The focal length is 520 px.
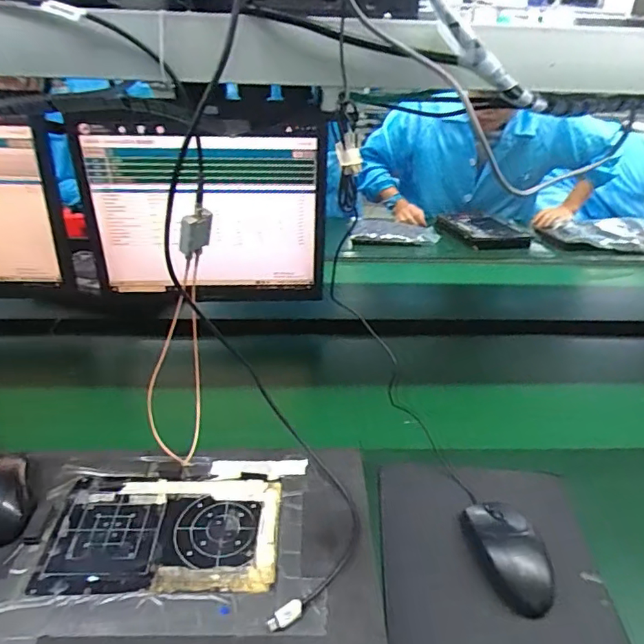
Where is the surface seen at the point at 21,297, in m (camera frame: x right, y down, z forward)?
(-0.472, -0.039, 0.811)

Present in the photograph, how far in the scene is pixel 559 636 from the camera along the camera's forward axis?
438 mm

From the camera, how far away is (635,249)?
4.042 feet

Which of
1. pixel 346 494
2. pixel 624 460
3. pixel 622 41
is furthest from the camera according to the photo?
pixel 624 460

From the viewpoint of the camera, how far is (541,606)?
0.457 meters

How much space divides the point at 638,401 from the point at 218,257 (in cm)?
64.8

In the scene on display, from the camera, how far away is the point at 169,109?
46.4cm

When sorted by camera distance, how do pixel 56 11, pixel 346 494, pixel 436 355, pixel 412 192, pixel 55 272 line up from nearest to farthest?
1. pixel 56 11
2. pixel 346 494
3. pixel 55 272
4. pixel 436 355
5. pixel 412 192

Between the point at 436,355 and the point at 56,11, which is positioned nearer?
the point at 56,11

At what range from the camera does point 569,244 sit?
1258 millimetres

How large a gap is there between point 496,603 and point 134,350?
0.616 meters

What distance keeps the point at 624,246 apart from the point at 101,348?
3.830ft

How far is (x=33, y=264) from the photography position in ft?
2.559

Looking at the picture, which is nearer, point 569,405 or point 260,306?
point 569,405

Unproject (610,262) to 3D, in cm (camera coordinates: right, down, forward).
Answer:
(68.0, -14.1, 121.9)

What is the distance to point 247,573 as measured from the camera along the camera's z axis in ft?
1.477

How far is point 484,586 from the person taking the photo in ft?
1.564

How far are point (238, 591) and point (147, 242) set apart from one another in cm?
52.2

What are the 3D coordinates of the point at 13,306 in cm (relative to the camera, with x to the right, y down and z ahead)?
(-49.1, -2.4, 82.5)

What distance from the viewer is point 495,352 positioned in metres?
0.908

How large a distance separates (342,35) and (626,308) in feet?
3.259

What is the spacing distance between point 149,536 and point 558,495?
1.380 feet

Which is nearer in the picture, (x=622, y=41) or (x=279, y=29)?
(x=279, y=29)
